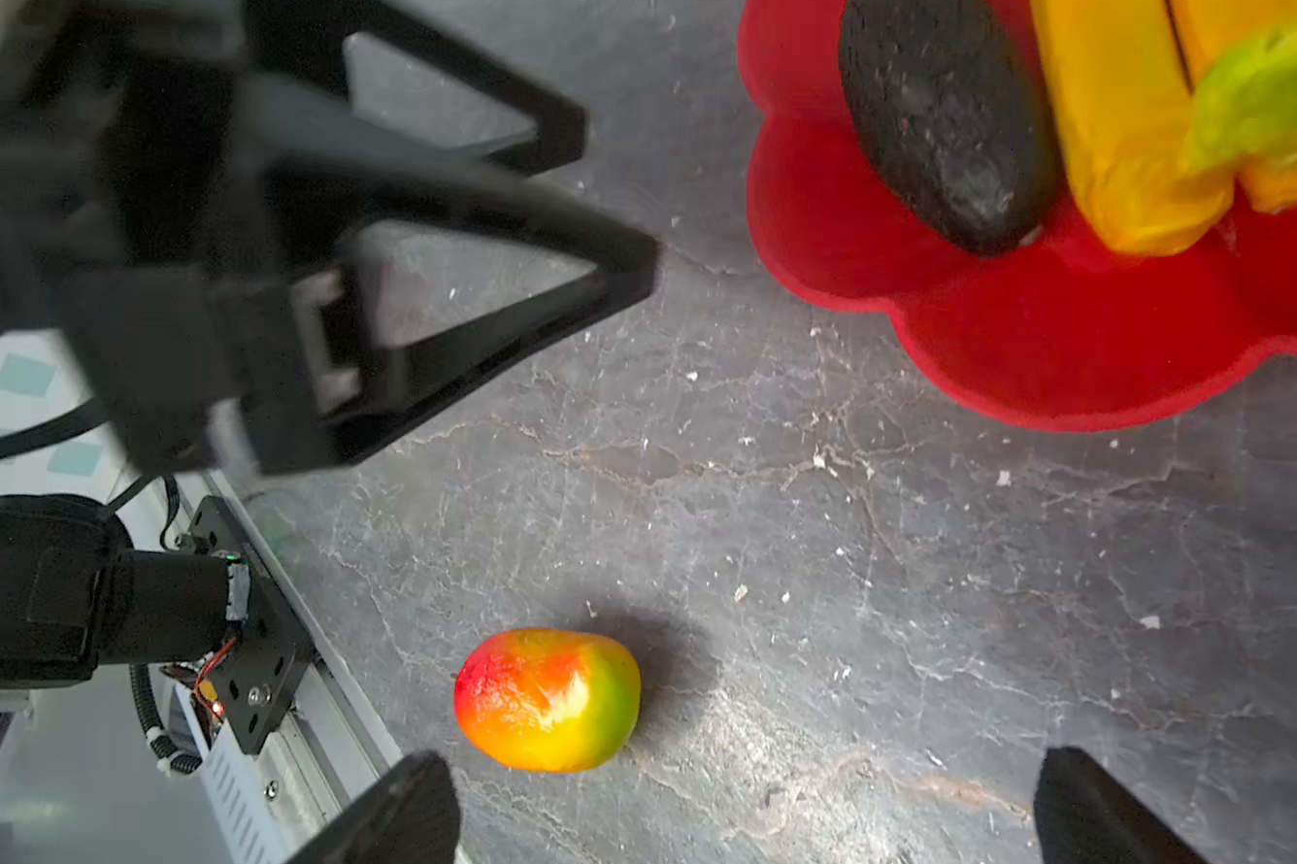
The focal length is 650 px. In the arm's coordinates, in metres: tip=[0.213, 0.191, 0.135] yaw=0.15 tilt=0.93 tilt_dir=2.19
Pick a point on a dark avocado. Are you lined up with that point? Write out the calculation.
Dark avocado: at (944, 105)
Spot straight below the gripper: (954, 728)
Error right in the image ≈ 0.028 m
Error up in the image ≈ 0.164 m
Image right, in the arm's axes = (cos(yaw), sin(yaw)) = (cos(0.15), sin(0.15)) = (0.989, 0.149)
Image up, in the arm's axes = (-sin(yaw), cos(yaw)) = (-0.149, 0.989)
Move = error right × image right + error up × image up = 0.028 × (0.989, 0.149) + 0.164 × (-0.149, 0.989) = (0.003, 0.166) m
Goal = tip + move = (0.213, 0.191) + (0.003, 0.166) = (0.216, 0.357) m
Distance to move = √(0.003² + 0.166²) = 0.166 m
Lined up (within 0.02 m)? 0.166 ≥ 0.02, so no
